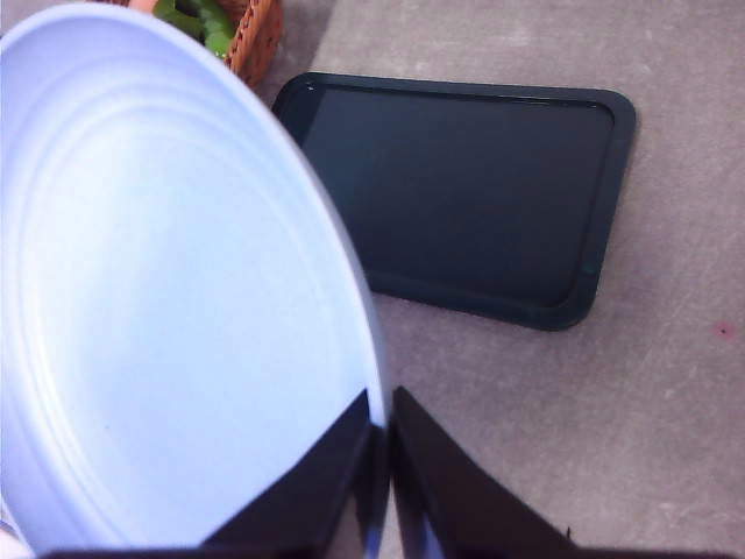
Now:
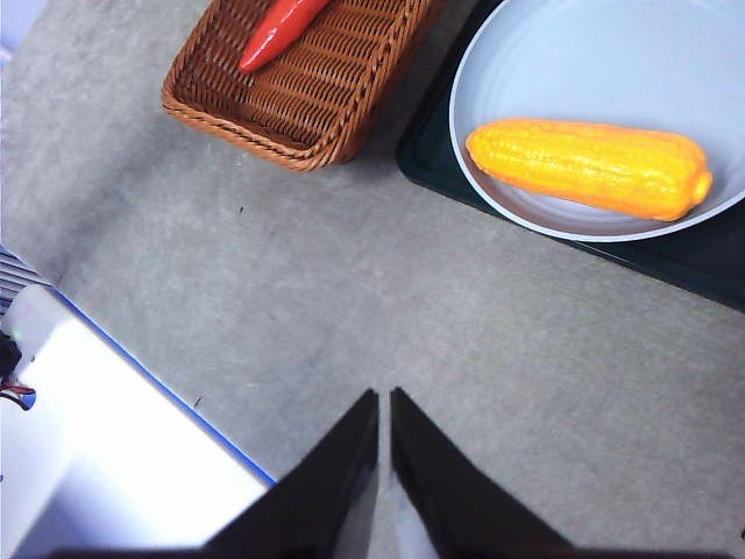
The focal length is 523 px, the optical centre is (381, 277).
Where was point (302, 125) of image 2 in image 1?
hidden
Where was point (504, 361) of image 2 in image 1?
hidden
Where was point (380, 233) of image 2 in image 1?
hidden
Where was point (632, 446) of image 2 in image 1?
hidden
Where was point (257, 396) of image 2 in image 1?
hidden
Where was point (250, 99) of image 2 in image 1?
hidden
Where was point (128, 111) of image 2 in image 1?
out of view
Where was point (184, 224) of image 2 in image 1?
hidden
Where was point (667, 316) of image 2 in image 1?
[473, 343]
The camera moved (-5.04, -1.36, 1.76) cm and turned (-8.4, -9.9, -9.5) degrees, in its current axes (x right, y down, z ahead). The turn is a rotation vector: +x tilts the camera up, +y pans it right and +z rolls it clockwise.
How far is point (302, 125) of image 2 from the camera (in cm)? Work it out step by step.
In image 1: hidden, so can't triangulate
Depth by eye: about 42.2 cm
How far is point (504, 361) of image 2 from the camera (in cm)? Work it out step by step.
In image 1: hidden, so can't triangulate
Depth by eye: about 31.6 cm
